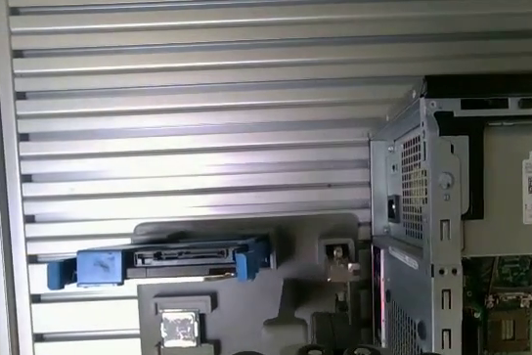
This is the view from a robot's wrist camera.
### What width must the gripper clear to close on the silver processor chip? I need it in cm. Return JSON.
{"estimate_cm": 3.6}

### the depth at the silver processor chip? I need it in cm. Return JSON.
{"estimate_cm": 36.3}

